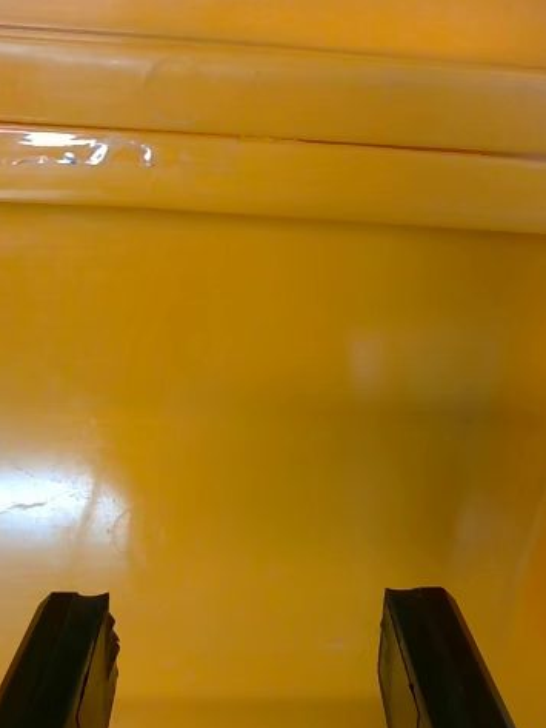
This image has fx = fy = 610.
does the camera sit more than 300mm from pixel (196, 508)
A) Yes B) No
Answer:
B) No
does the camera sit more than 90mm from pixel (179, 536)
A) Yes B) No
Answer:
A) Yes
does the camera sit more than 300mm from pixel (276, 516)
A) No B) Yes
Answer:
A) No
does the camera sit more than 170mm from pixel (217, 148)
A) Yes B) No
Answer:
B) No
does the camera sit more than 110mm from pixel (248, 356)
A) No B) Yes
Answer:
B) Yes
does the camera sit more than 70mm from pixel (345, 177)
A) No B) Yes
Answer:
B) Yes
